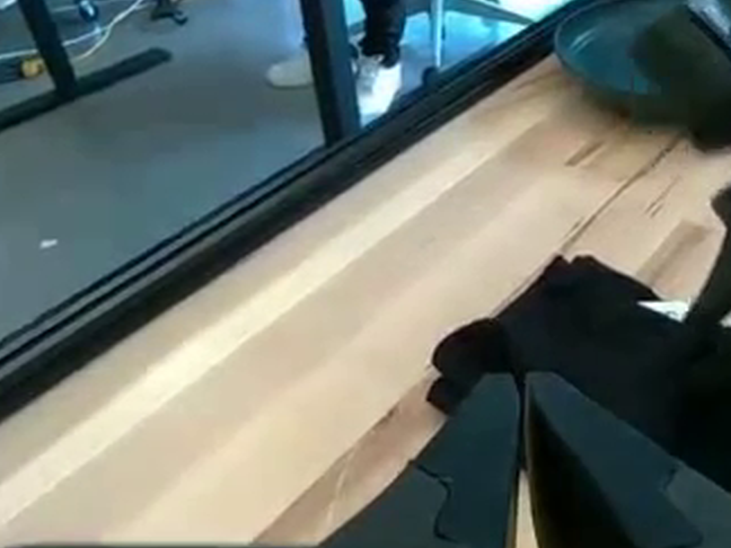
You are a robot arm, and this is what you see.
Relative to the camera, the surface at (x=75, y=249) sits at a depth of 171 centimetres.
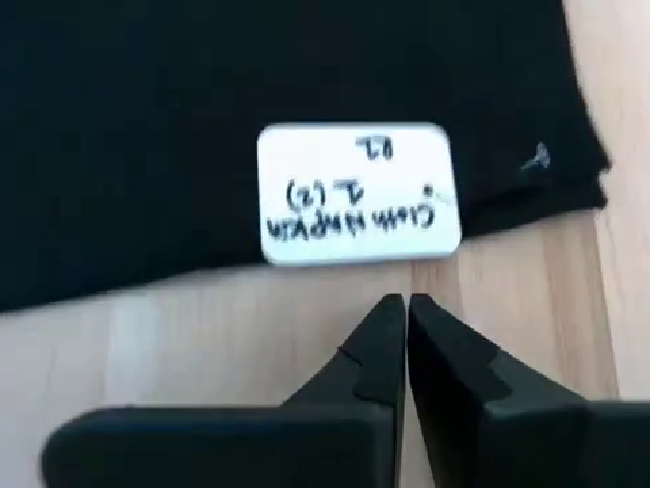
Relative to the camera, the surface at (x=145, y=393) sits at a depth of 10 centimetres.
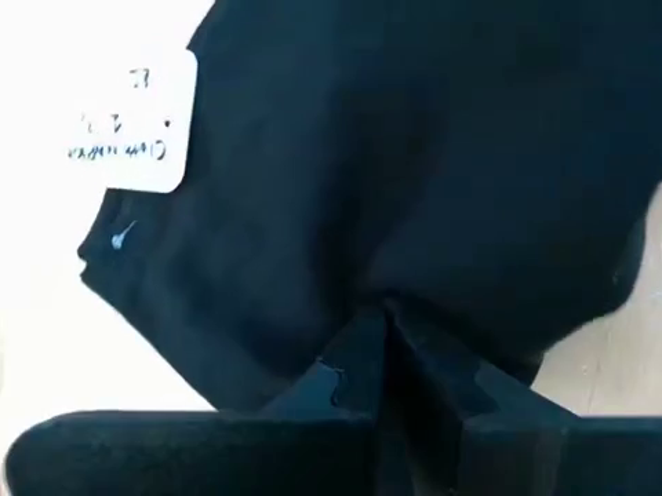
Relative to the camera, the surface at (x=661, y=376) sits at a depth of 8 centimetres.
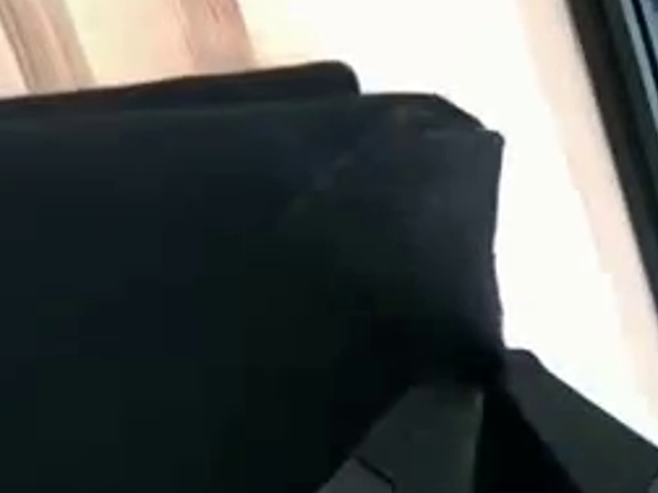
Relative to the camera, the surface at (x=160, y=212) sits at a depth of 13 centimetres.
